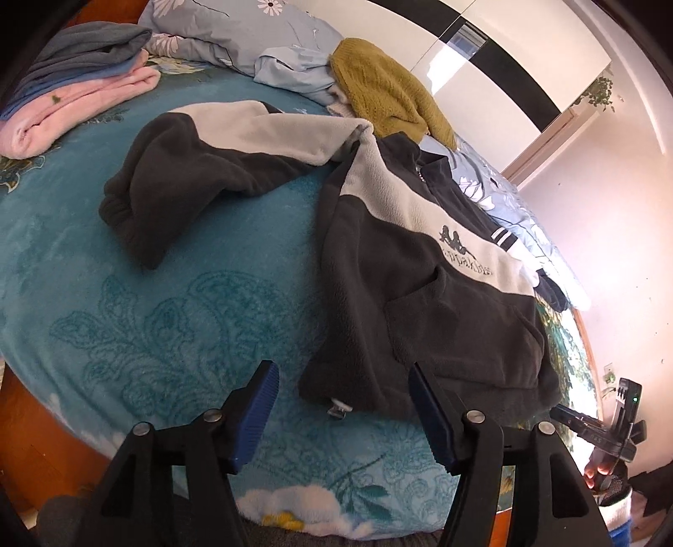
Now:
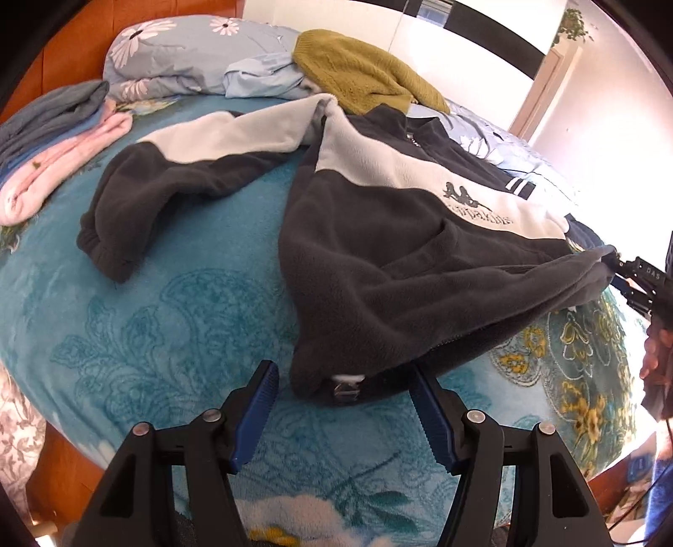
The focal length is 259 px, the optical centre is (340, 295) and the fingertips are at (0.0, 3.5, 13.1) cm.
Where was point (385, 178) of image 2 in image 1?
[400, 218]
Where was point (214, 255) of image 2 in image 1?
[244, 259]
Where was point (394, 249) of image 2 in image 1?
[399, 287]
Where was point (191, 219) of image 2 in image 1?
[220, 213]
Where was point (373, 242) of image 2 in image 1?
[385, 277]
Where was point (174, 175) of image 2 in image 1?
[221, 169]
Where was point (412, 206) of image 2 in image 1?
[416, 249]
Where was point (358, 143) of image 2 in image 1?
[385, 179]
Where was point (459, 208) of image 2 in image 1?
[450, 253]
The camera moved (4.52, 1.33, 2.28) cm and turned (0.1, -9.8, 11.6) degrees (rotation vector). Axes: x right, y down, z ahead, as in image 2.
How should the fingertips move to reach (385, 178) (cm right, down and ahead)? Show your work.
Same point in image 1: (400, 218)
Lens distortion: small
With the camera's turn undone = (400, 218) rotated by (-0.1, 9.8, -11.6) degrees = (431, 199)
Shift in x = 431 - 385 = 46 px
Pixels from centre = 431 - 340 = 91 px
Depth = (focal length × move right - pixels from centre × move ahead) / shift = (259 × 4.52 - 91 × 2.28) / 46 = (1170.68 - 207.48) / 46 = 963.2 / 46 = 20.9 cm
Right of the camera ≈ 3.9 cm
Down from the camera ≈ -10.3 cm
From the fingertips = (right, down, depth) - fingertips = (3.9, -10.3, 20.9) - (0.0, 3.5, 13.1) = (3.9, -13.8, 7.8) cm
Between the fingers? no
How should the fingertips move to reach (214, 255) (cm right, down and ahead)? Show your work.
Same point in image 1: (244, 259)
Lens distortion: too large to triangulate
Depth ≈ 16.3 cm
Right of the camera ≈ -8.7 cm
Down from the camera ≈ -2.8 cm
From the fingertips = (right, down, depth) - fingertips = (-8.7, -2.8, 16.3) - (0.0, 3.5, 13.1) = (-8.7, -6.3, 3.2) cm
Between the fingers? no
